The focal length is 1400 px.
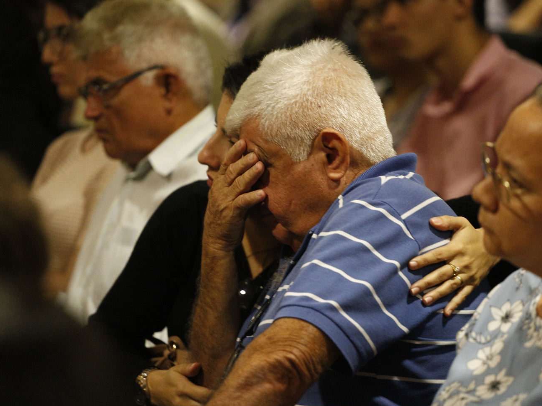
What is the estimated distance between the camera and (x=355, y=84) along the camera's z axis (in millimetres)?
3030

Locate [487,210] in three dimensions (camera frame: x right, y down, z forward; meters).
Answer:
(0.36, 0.01, 2.31)

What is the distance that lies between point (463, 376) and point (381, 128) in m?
0.74

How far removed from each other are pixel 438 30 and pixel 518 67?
53 centimetres

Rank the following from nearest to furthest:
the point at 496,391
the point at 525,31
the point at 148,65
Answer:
the point at 496,391
the point at 148,65
the point at 525,31

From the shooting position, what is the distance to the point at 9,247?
2.07 meters

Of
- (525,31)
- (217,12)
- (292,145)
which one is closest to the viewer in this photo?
(292,145)

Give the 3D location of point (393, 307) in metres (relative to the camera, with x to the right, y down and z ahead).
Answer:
(0.22, 0.19, 2.52)

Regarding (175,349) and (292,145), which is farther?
(175,349)

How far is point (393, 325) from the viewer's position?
249 cm

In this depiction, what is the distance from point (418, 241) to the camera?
8.88ft

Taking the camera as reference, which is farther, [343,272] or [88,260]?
[88,260]

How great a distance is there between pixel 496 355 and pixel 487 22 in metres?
4.11

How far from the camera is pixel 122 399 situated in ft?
6.61

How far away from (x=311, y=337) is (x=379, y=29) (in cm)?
428

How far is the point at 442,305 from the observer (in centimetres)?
273

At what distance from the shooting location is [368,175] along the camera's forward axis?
2.86 meters

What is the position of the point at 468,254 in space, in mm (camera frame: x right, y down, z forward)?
(402, 105, 2841)

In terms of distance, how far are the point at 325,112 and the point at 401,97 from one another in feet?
13.5

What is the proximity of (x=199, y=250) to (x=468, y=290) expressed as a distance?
1189 mm

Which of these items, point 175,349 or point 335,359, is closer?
point 335,359

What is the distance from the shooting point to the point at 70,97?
22.3ft

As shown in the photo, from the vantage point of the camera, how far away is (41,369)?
1.89 meters
